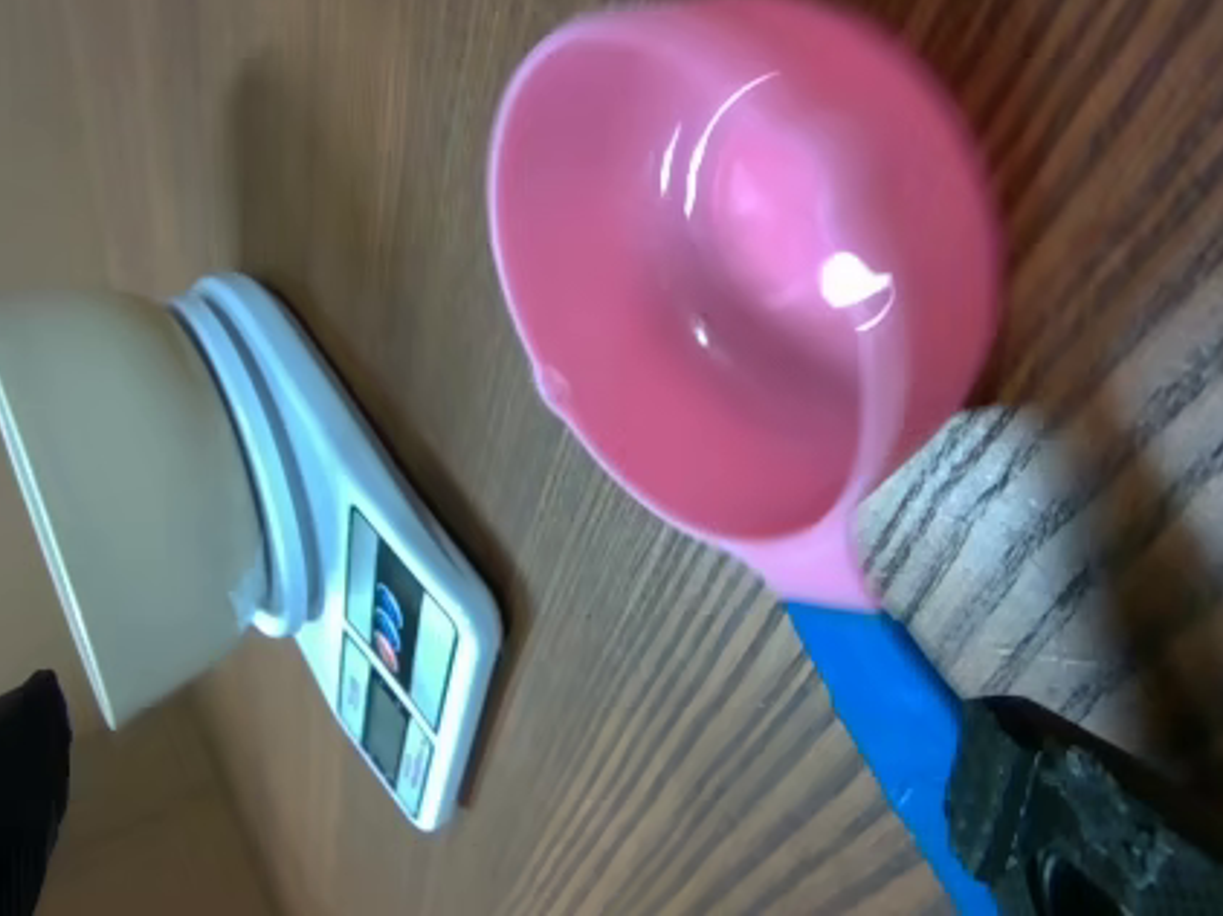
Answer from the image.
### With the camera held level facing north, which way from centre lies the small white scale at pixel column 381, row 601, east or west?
West.

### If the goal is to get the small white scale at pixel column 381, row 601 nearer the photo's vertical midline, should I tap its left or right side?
Left.

